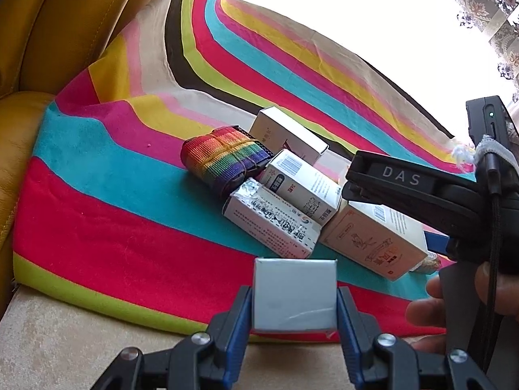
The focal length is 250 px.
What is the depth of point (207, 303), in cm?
13.9
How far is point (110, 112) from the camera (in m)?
0.161
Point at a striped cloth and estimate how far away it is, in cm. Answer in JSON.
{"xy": [119, 233], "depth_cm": 13.3}
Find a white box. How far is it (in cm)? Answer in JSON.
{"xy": [256, 210], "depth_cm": 17.6}
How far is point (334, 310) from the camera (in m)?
0.108
